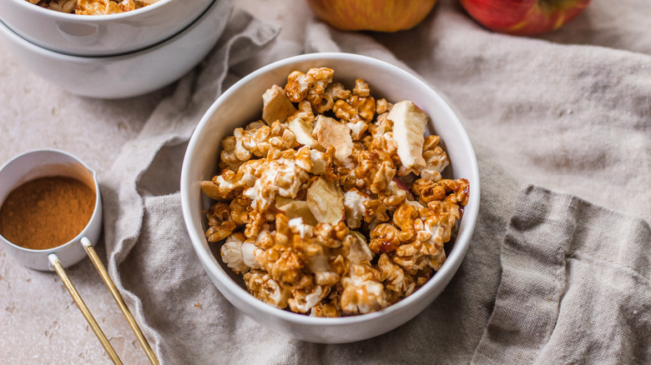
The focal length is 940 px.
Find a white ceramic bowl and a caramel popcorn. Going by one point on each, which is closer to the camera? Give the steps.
White ceramic bowl: pixel (249, 111), depth ≈ 49.6 cm
Caramel popcorn: pixel (334, 199), depth ≈ 44.7 cm
Depths: 44.7 < 49.6
Answer: caramel popcorn
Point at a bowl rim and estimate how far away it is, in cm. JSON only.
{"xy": [340, 320], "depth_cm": 43.1}
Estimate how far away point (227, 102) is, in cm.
47.9
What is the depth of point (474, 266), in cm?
50.8
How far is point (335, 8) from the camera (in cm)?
57.1
